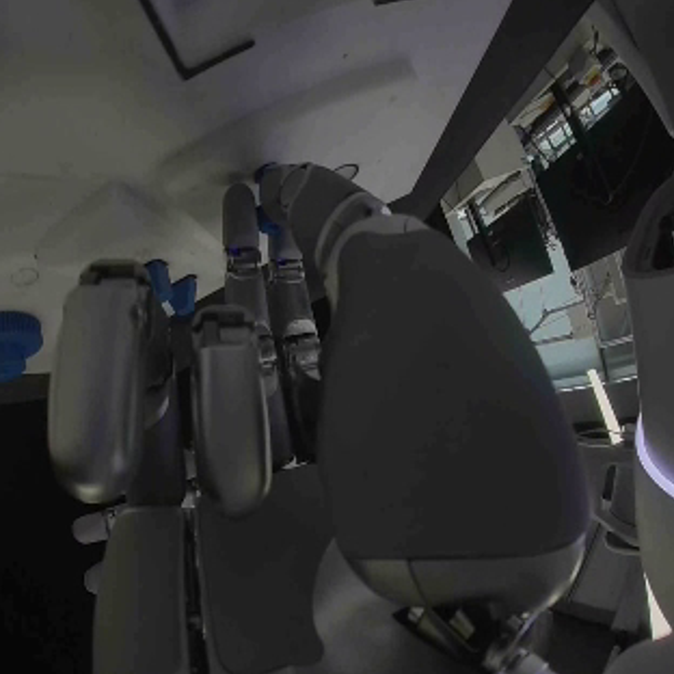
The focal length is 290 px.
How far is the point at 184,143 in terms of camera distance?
0.088m

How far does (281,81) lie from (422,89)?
0.077 m

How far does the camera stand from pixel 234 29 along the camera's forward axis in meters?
0.044

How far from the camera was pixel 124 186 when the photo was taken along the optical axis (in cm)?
8.8

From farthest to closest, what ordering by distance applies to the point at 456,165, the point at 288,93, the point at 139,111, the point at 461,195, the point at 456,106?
the point at 461,195
the point at 456,165
the point at 456,106
the point at 288,93
the point at 139,111

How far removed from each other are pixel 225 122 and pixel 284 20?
0.051 m

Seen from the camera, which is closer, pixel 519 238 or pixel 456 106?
pixel 456 106

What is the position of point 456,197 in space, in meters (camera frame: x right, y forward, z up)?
(0.615, 1.327, 0.558)

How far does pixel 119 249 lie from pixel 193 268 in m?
0.064

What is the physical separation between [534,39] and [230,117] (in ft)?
0.566

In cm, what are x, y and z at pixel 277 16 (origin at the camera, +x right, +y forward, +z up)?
(-1.3, 4.6, 5.5)

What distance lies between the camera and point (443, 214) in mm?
1308

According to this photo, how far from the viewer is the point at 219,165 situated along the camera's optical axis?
103 mm

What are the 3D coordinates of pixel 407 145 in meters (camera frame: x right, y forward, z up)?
(0.046, 0.168, 0.099)

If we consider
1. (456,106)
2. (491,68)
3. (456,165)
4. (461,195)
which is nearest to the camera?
(491,68)

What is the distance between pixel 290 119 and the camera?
9.6cm

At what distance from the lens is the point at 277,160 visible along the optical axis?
0.118 meters

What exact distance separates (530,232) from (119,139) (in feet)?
5.444

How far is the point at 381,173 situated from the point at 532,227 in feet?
4.883

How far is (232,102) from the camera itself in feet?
0.273

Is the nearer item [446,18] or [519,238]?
[446,18]

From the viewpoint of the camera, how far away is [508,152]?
4.035ft

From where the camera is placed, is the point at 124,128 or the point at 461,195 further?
the point at 461,195
